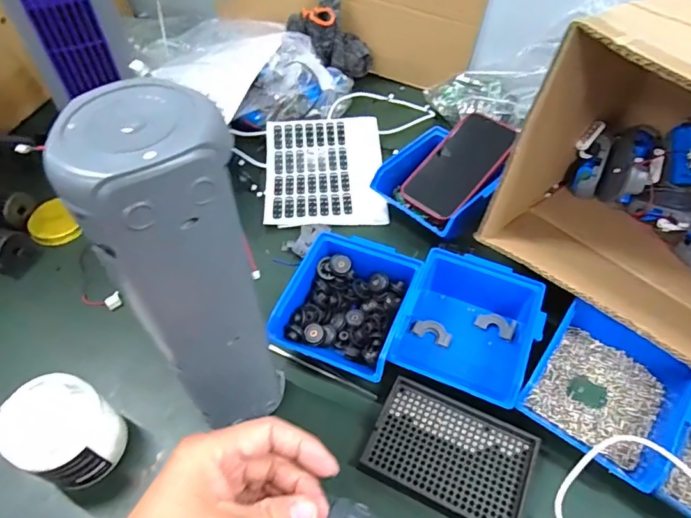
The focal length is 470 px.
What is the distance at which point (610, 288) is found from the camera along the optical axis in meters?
0.46

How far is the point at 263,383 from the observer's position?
0.41 m

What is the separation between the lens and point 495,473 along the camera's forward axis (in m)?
0.41

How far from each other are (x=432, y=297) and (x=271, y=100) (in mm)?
378

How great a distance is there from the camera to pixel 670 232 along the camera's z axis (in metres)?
0.55

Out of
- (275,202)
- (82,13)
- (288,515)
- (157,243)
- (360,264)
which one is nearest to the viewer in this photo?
(157,243)

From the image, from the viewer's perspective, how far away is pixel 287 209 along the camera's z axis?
61.7 cm

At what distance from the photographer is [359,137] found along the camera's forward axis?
2.241ft

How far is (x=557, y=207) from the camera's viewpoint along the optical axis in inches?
22.72

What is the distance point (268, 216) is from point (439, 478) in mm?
361

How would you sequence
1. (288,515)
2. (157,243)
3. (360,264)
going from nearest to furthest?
1. (157,243)
2. (288,515)
3. (360,264)

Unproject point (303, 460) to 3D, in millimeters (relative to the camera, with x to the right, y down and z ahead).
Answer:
(-27, 129, 301)

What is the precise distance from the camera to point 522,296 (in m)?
0.50

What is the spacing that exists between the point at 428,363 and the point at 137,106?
35.4 cm

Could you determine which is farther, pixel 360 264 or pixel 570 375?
pixel 360 264

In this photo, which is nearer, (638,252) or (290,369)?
(290,369)

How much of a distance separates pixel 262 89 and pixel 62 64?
286 mm

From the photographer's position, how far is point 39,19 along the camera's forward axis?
0.40 meters

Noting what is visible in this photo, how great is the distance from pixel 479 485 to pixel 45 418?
36.9 cm

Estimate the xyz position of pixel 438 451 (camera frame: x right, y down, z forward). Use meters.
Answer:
(0.083, 0.172, 0.423)

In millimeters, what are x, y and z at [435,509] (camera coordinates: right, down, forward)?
(77, 214, 403)

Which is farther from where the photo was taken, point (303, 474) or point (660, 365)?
point (660, 365)

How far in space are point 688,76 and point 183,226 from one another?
1.114ft
